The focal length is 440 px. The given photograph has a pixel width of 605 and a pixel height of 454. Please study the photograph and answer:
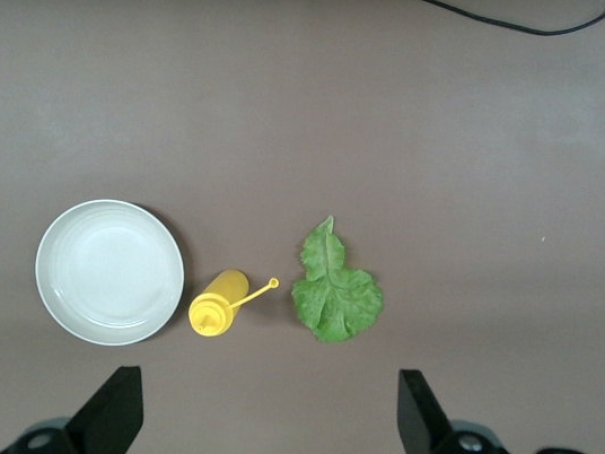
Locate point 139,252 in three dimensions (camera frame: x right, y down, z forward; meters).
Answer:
(-0.223, 0.035, 0.597)

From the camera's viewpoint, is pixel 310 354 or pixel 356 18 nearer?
pixel 356 18

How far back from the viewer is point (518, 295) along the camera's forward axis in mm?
609

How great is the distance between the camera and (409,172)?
0.591 meters

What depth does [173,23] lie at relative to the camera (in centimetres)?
57.0

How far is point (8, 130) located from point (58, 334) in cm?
29.1

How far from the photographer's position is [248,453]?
635 millimetres

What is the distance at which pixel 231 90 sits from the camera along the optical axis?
57.9cm

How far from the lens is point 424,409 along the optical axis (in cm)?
12.1

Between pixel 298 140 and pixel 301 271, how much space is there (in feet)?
0.587

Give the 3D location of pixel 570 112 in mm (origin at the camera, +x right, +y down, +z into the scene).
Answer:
(362, -155, 582)

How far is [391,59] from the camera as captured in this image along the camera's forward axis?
574mm

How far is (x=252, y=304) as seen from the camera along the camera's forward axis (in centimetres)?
61.2

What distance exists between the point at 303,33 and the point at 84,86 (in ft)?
0.988

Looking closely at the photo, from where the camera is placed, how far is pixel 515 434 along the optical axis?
63.1 centimetres

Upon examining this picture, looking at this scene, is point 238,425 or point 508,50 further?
point 238,425

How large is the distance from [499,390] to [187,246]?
0.486 meters

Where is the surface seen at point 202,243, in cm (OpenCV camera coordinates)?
(-13.7, 2.2, 60.2)

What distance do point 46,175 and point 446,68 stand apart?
1.836ft

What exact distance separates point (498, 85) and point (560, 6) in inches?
5.07
